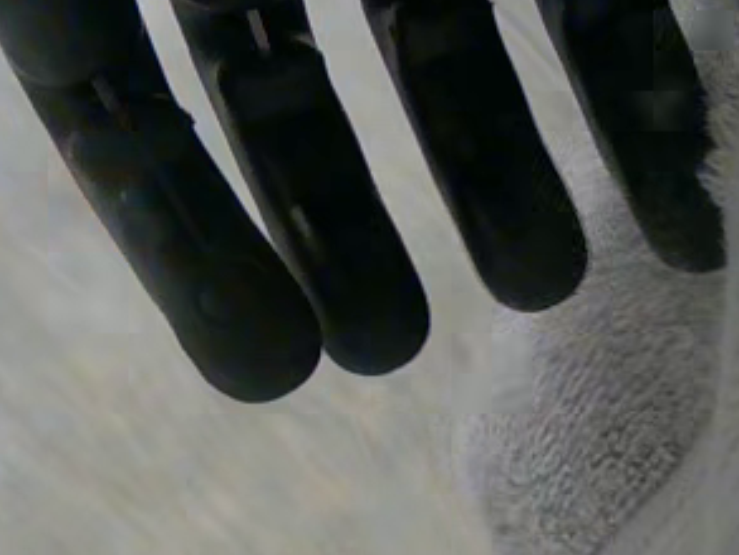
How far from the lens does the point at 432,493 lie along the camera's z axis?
0.56 metres

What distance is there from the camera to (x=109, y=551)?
558 mm

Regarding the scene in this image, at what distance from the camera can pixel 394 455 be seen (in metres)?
0.56

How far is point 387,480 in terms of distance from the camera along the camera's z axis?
56.1cm

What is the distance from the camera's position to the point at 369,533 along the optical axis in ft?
1.83

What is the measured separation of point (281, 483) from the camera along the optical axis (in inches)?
22.15
